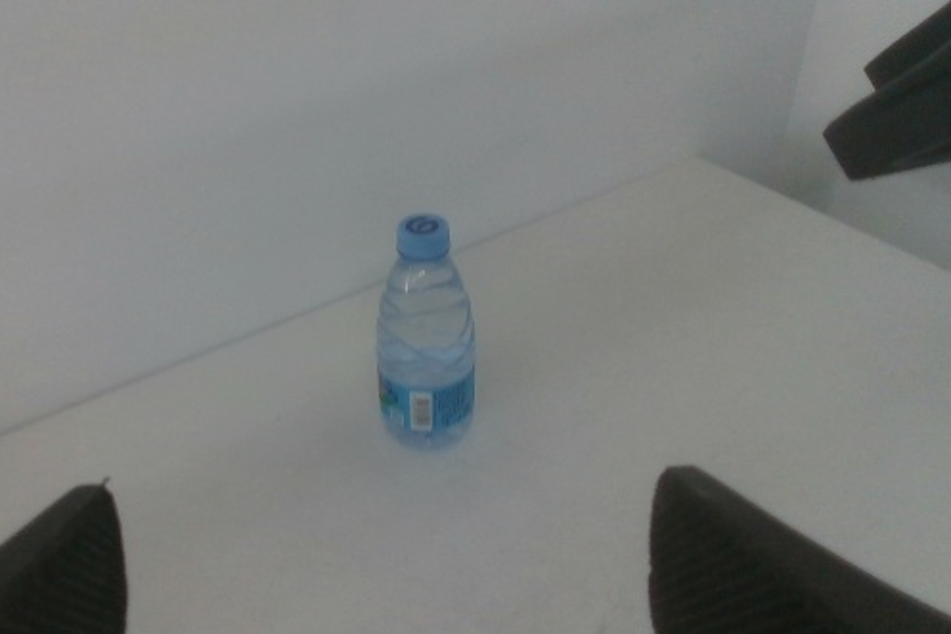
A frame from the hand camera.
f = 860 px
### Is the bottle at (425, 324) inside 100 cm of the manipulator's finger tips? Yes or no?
yes

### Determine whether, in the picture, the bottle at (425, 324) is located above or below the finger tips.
above

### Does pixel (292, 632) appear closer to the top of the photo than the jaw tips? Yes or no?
no

